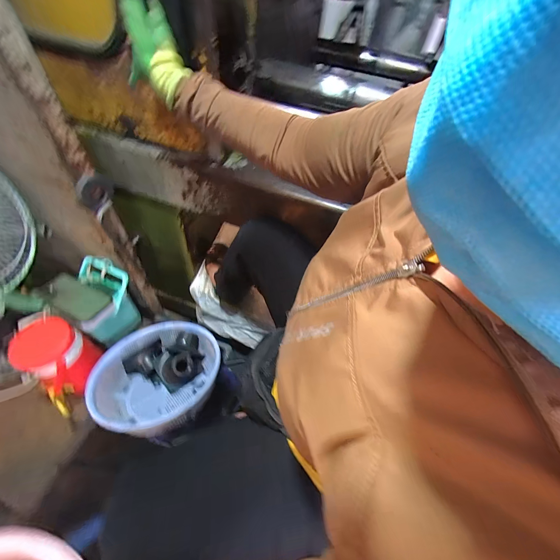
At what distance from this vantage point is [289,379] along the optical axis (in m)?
0.23

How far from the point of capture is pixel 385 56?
2.981 feet

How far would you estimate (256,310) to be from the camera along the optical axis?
0.93m

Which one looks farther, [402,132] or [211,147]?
[211,147]

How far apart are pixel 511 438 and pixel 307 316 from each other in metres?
0.17

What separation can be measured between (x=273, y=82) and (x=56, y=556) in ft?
3.26

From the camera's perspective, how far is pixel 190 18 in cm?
52.1

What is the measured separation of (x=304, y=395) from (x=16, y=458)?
2.421 feet

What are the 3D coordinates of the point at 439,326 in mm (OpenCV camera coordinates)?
(89, 26, 141)

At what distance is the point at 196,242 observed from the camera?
0.97 m

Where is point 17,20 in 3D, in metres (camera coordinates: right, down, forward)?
(-0.331, -0.328, 0.319)

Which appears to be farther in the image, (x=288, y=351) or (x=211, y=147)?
(x=211, y=147)

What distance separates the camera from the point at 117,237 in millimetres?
577

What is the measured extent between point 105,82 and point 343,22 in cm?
125.6

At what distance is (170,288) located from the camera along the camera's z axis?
41.81 inches

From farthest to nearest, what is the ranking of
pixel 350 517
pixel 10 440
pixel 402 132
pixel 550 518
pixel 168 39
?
pixel 10 440 → pixel 168 39 → pixel 402 132 → pixel 350 517 → pixel 550 518

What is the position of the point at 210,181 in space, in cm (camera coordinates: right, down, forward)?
(-17.0, -23.9, 61.6)

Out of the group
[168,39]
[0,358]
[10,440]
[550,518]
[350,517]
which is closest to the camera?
[550,518]

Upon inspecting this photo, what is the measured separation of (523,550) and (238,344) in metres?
1.03

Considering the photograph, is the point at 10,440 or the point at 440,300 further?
the point at 10,440

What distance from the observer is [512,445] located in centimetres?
9.8

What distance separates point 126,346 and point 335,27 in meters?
1.65

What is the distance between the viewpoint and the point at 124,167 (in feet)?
2.15
